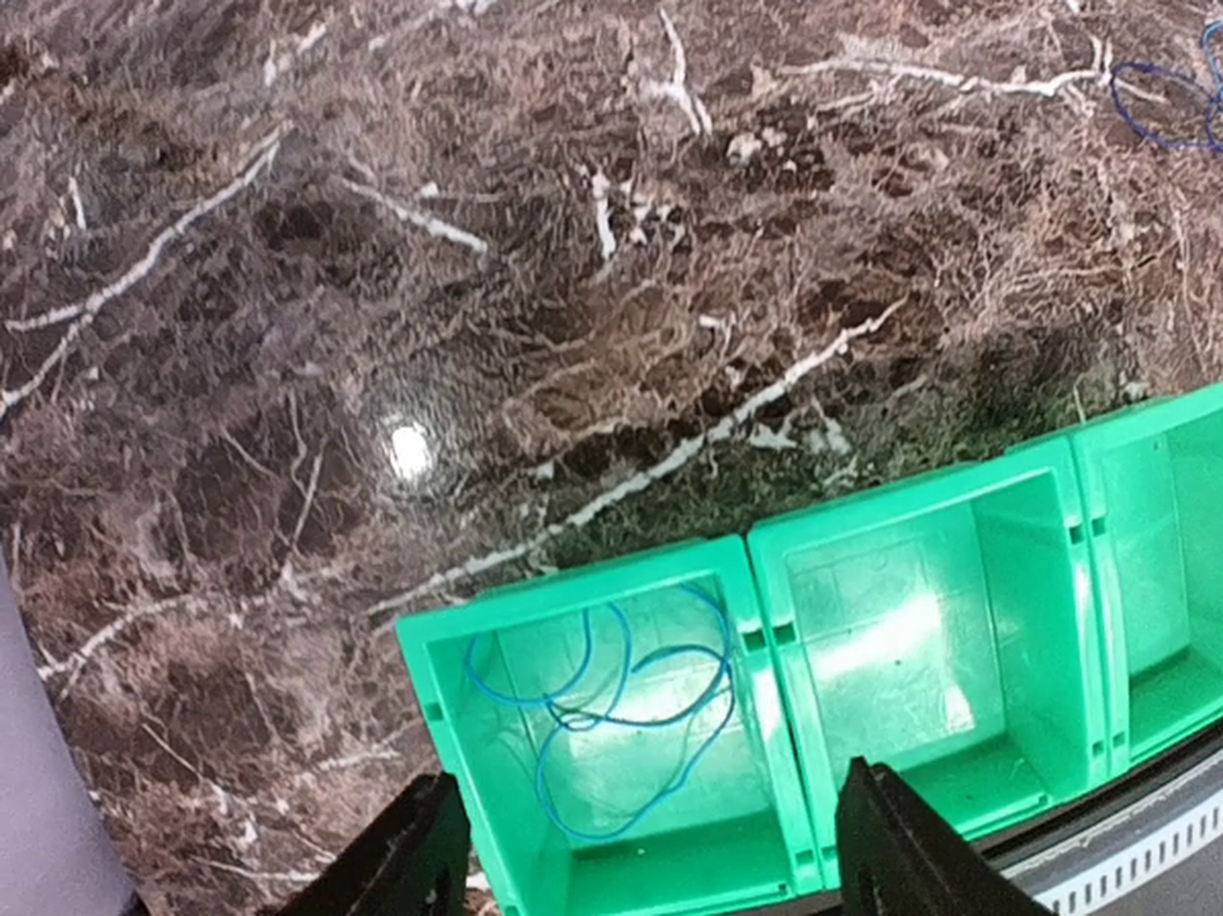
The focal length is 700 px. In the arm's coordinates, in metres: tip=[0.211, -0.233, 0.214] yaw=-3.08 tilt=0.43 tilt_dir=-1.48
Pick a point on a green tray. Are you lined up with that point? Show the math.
Green tray: at (725, 847)
Going straight down, the gripper lands at: (655, 569)
Offset right in the image ≈ 0.031 m
Offset up in the image ≈ -0.131 m
Image right, in the arm's axes = (cos(yaw), sin(yaw)) = (cos(-3.08), sin(-3.08)) = (-0.998, -0.062)
Image up, in the arm's axes = (-sin(yaw), cos(yaw)) = (0.062, -0.998)
Move = offset right · image right + offset up · image up = 0.031 · (-0.998, -0.062) + (-0.131) · (0.062, -0.998) = (-0.039, 0.129) m
New position = tip + move = (0.211, -0.233) + (-0.039, 0.129) = (0.172, -0.104) m
Length of the move = √((-0.039)² + 0.129²) = 0.135 m
Lined up (within 0.02 m)? 0.135 ≥ 0.02, so no
